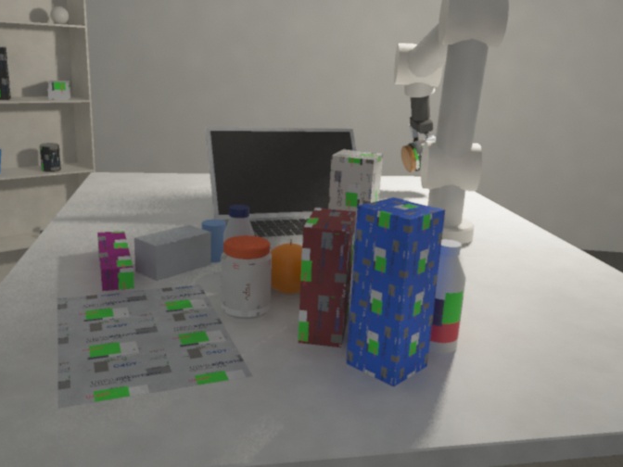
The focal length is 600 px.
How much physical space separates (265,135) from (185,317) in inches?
24.86

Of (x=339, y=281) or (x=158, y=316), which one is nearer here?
(x=339, y=281)

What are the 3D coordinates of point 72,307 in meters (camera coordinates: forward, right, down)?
(0.873, -0.341, 0.105)

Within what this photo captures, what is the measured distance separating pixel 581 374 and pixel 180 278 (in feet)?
2.022

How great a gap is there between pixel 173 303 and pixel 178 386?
23.3 centimetres

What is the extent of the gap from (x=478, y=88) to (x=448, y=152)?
135 millimetres

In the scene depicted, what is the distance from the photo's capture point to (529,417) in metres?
0.655

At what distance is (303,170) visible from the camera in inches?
54.54

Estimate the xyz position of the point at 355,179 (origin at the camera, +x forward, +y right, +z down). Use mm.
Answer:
(1007, 74, -91)

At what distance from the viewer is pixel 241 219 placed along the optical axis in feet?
2.944

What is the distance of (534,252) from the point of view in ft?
3.999

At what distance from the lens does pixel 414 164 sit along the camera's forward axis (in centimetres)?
159.9

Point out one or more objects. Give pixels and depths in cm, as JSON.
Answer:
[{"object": "box", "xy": [115, 261], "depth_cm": 95.5}, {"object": "bottle", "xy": [448, 299], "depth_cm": 76.5}]

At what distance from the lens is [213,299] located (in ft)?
3.019

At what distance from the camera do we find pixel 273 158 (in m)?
1.372

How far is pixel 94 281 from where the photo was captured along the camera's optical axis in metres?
0.969

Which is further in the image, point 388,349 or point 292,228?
point 292,228
